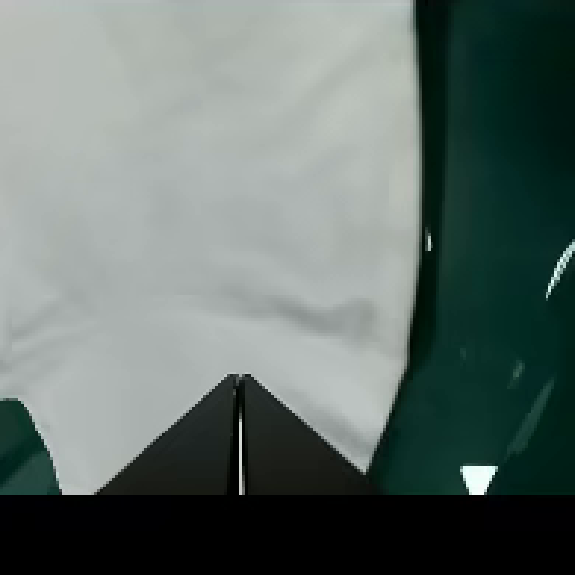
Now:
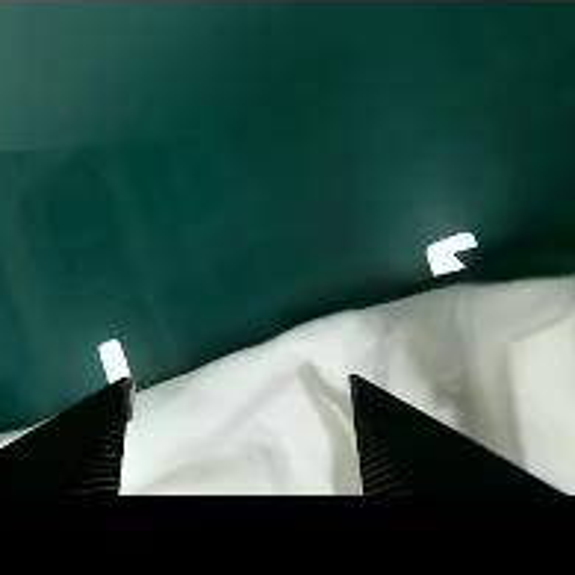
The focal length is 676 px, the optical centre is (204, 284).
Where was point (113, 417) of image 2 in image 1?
on the gripper
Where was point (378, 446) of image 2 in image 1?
on the gripper
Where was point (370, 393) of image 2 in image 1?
on the gripper
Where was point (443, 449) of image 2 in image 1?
on the gripper
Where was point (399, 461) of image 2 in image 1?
on the gripper
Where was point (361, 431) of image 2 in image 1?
on the gripper
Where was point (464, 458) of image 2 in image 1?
on the gripper
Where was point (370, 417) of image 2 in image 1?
on the gripper
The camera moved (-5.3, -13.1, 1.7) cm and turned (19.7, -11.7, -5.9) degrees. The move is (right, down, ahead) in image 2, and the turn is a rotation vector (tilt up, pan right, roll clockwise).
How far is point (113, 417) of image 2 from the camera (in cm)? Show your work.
Same point in image 1: it moves with the camera, so can't triangulate
Depth ~ 14.8 cm
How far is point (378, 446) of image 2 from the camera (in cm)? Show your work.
Same point in image 1: it moves with the camera, so can't triangulate
Depth ~ 14.0 cm
